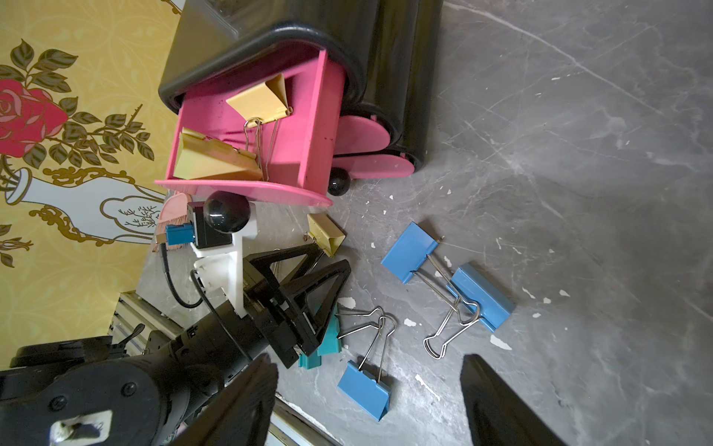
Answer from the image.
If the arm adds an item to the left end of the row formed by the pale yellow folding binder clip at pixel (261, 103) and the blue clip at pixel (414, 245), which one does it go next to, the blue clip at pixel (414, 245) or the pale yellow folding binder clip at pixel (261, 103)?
the pale yellow folding binder clip
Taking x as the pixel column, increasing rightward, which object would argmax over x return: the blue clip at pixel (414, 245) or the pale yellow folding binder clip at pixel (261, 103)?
the blue clip
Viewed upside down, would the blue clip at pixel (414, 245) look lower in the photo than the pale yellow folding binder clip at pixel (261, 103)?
no
